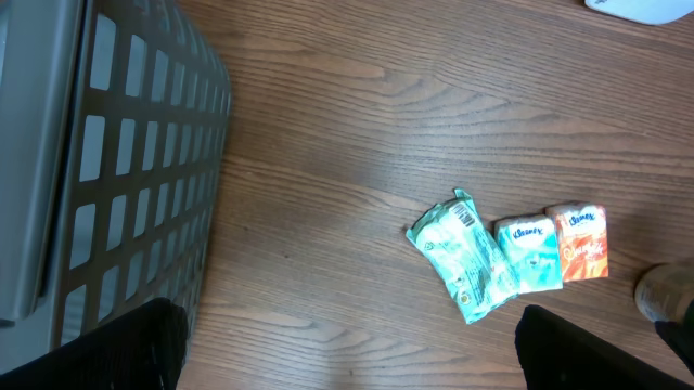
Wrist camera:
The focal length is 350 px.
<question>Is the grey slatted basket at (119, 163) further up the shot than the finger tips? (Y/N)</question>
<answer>Y</answer>
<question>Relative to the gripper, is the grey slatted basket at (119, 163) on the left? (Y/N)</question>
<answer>Y</answer>
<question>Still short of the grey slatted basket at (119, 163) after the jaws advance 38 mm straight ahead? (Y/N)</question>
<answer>Y</answer>
